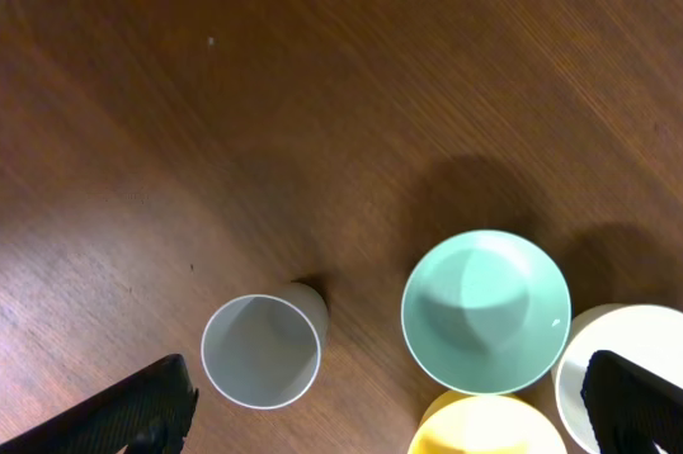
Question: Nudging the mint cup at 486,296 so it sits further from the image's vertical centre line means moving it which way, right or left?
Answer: right

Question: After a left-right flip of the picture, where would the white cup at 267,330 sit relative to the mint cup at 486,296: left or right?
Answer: right

